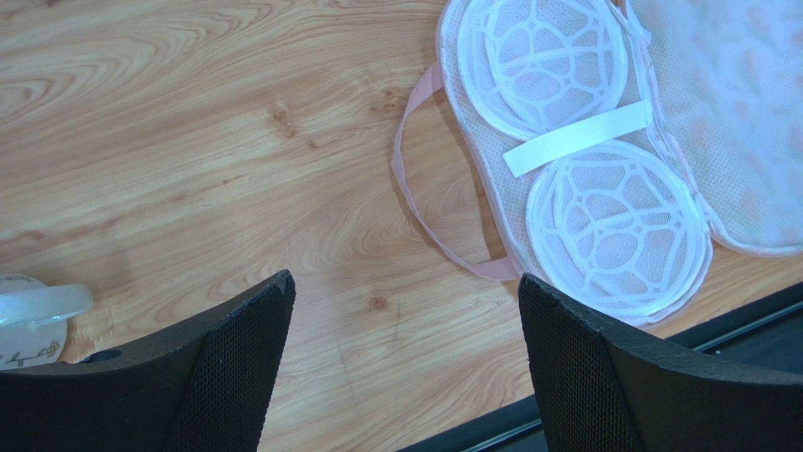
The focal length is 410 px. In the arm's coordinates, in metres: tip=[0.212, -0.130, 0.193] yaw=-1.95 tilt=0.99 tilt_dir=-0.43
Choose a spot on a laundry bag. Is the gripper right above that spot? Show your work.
Laundry bag: pixel (625, 101)
Spot straight below the gripper: (389, 279)
Error right in the image ≈ 0.211 m
Error up in the image ≈ 0.162 m
Image right, in the arm's axes = (cos(yaw), sin(yaw)) = (cos(-1.95), sin(-1.95)) = (-0.370, -0.929)
Image up, in the arm's axes = (-sin(yaw), cos(yaw)) = (0.929, -0.370)
Move = error right × image right + error up × image up = 0.211 × (-0.370, -0.929) + 0.162 × (0.929, -0.370) = (0.072, -0.256) m
Target = tip + move = (0.212, -0.130) + (0.072, -0.256) = (0.284, -0.386) m
Distance to move = √(0.072² + (-0.256)²) = 0.266 m
Lined up (within 0.02 m)? 0.266 ≥ 0.02, so no
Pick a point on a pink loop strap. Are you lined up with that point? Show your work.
Pink loop strap: pixel (497, 270)
Spot straight below the gripper: (389, 279)
Error right in the image ≈ 0.090 m
Error up in the image ≈ 0.008 m
Image right, in the arm's axes = (cos(yaw), sin(yaw)) = (cos(-1.95), sin(-1.95)) = (-0.370, -0.929)
Image up, in the arm's axes = (-sin(yaw), cos(yaw)) = (0.929, -0.370)
Move = error right × image right + error up × image up = 0.090 × (-0.370, -0.929) + 0.008 × (0.929, -0.370) = (-0.026, -0.087) m
Target = tip + move = (0.212, -0.130) + (-0.026, -0.087) = (0.186, -0.217) m
Distance to move = √((-0.026)² + (-0.087)²) = 0.091 m
Lined up (within 0.02 m)? 0.091 ≥ 0.02, so no
